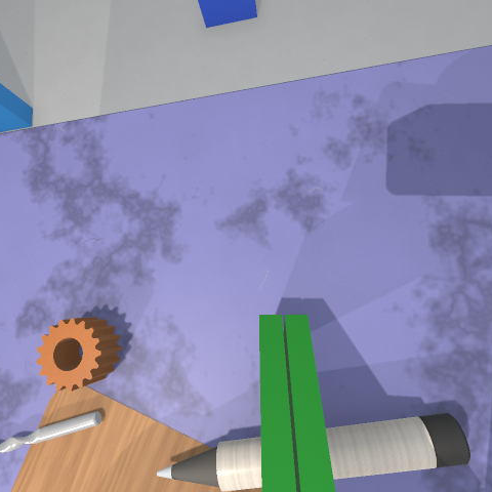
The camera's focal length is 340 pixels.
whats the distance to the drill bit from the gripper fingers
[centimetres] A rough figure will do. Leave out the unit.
12

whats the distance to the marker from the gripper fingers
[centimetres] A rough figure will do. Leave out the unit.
5

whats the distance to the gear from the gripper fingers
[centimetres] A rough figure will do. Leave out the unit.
10

